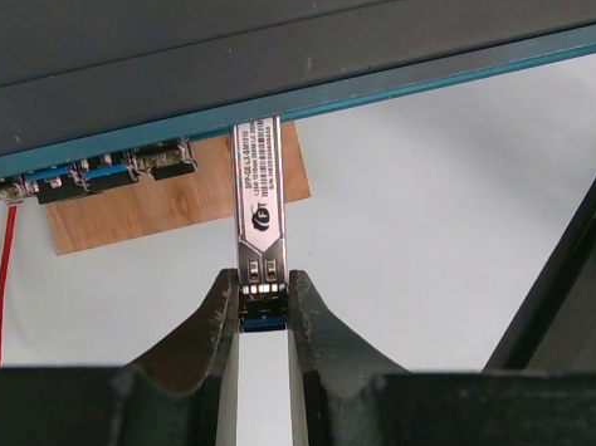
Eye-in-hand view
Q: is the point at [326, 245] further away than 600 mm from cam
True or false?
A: false
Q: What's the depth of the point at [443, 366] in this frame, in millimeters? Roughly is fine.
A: 453 mm
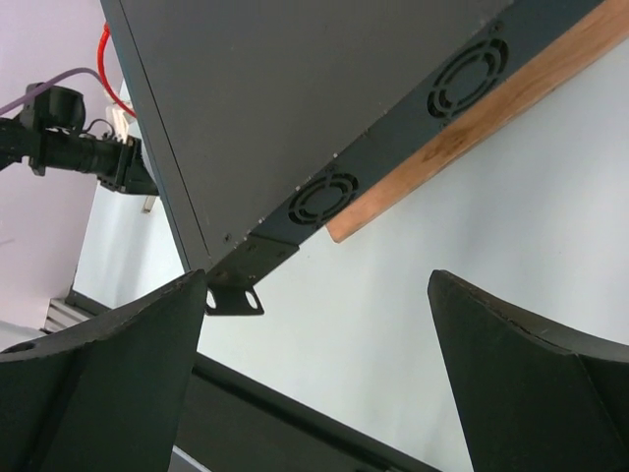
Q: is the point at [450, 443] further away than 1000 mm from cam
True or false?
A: false
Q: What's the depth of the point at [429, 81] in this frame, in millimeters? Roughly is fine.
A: 153 mm
